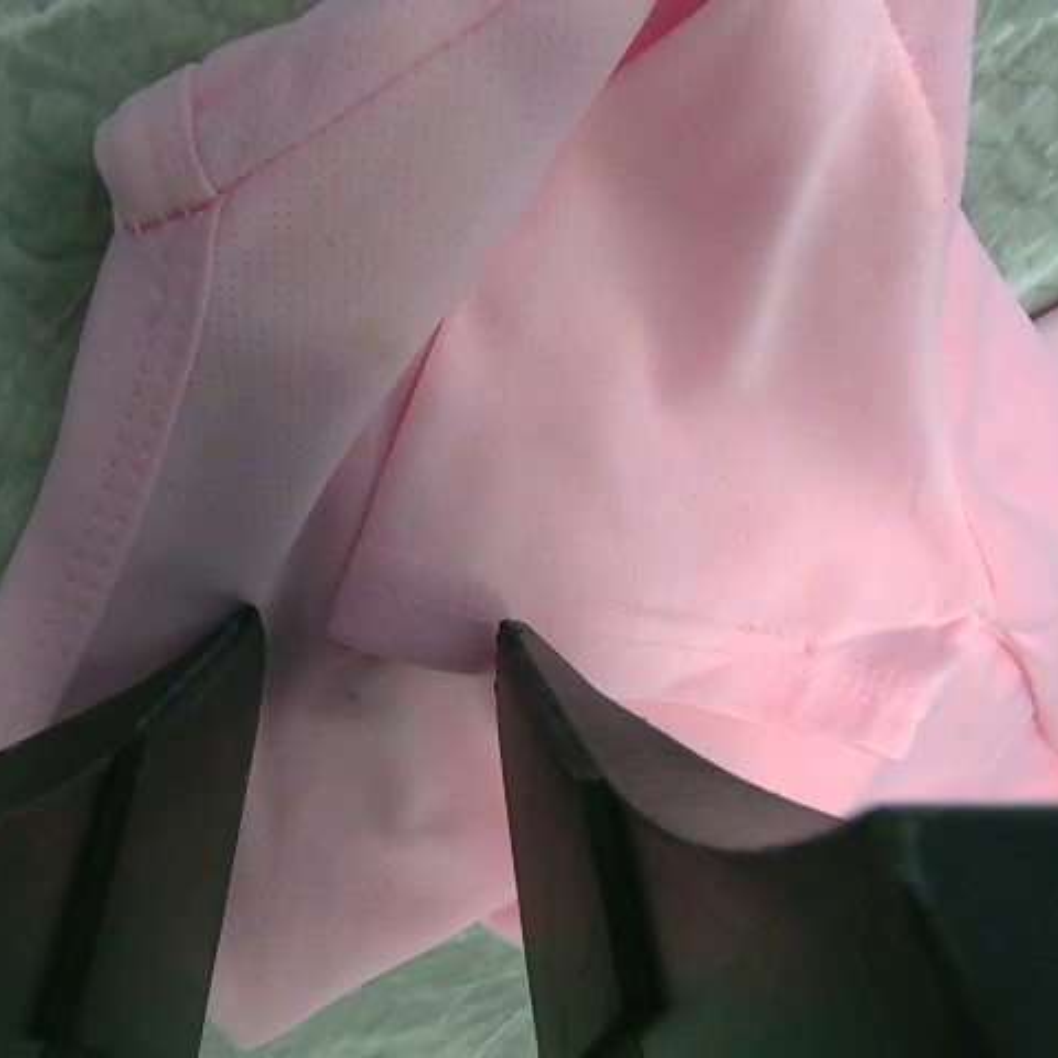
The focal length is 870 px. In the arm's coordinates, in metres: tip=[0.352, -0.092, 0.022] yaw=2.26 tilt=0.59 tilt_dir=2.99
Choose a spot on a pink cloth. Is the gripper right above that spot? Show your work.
Pink cloth: pixel (594, 320)
Where the gripper would land: (360, 616)
Offset right in the image ≈ 0.045 m
Offset up in the image ≈ 0.048 m
Image right, in the arm's axes = (cos(yaw), sin(yaw)) = (cos(2.26), sin(2.26)) = (-0.636, 0.772)
Image up, in the arm's axes = (-sin(yaw), cos(yaw)) = (-0.772, -0.636)
Move = offset right × image right + offset up × image up = 0.045 × (-0.636, 0.772) + 0.048 × (-0.772, -0.636) = (-0.066, 0.004) m
Target = tip + move = (0.352, -0.092) + (-0.066, 0.004) = (0.286, -0.088) m
Distance to move = √((-0.066)² + 0.004²) = 0.066 m
Lined up (within 0.02 m)? 0.066 ≥ 0.02, so no
